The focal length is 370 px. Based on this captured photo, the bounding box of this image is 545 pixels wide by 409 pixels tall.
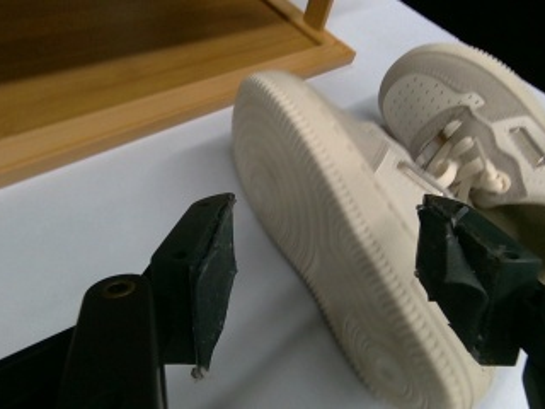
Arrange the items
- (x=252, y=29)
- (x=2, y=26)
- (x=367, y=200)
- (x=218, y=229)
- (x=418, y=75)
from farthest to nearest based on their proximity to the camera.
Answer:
(x=252, y=29)
(x=2, y=26)
(x=418, y=75)
(x=367, y=200)
(x=218, y=229)

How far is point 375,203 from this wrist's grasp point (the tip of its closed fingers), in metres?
0.026

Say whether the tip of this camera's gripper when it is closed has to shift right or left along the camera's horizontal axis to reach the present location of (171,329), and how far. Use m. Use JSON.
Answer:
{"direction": "left", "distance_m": 0.037}

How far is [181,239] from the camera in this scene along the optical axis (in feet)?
0.259

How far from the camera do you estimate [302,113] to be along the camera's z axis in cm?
13.9

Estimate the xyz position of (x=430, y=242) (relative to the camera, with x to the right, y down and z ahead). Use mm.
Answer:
(39, 9, 89)

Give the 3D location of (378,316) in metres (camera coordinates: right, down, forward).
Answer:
(0.037, 0.038, 0.124)

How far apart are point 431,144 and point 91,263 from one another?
18.6 centimetres

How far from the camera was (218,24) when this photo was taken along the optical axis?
0.944ft

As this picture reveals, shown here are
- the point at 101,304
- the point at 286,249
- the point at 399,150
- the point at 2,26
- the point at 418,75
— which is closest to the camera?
the point at 101,304

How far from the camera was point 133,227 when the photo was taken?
179mm

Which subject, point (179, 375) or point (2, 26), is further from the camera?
point (2, 26)

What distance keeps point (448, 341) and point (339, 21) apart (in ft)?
1.051

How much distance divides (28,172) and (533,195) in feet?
0.791

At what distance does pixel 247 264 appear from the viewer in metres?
0.180

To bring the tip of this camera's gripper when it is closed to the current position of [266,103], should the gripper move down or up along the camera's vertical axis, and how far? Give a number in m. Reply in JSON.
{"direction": "up", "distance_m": 0.047}

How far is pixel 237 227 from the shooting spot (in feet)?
0.627

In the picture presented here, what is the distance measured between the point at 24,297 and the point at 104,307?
0.115m

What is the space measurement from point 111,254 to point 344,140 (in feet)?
0.374

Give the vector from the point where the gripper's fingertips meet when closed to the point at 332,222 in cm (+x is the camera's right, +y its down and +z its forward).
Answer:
(0.4, 0.0, 2.0)

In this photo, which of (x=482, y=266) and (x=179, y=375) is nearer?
(x=482, y=266)

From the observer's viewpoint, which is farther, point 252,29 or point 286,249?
point 252,29

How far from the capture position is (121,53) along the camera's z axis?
24.2 centimetres

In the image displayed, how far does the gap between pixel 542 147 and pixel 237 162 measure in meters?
0.157

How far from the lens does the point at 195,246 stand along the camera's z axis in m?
0.076

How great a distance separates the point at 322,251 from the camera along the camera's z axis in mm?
144

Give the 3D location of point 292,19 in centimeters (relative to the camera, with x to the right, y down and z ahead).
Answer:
(1.7, -15.6, 30.9)
